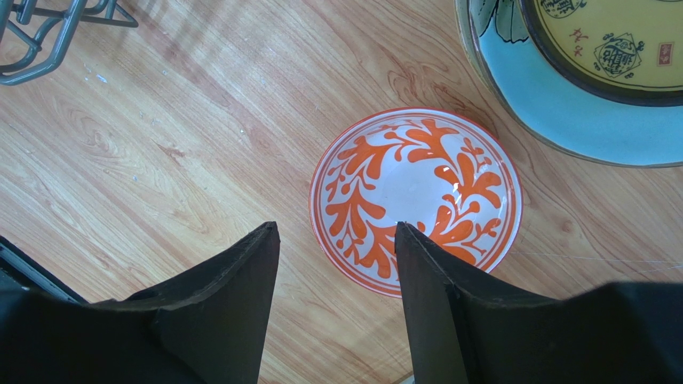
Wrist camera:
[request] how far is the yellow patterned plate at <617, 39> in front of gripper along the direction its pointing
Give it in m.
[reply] 0.088m more.
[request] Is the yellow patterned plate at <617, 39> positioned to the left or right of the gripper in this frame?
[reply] Right, I think.
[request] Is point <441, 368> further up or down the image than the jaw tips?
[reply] Point <441, 368> is further down in the image.
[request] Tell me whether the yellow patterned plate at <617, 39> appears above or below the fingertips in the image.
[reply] The yellow patterned plate at <617, 39> appears above the fingertips in the image.
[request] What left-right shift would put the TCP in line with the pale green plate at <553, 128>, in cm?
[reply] 11.8cm to the right, approximately.
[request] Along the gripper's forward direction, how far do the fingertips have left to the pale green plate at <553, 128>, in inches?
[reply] Approx. 2.5in.
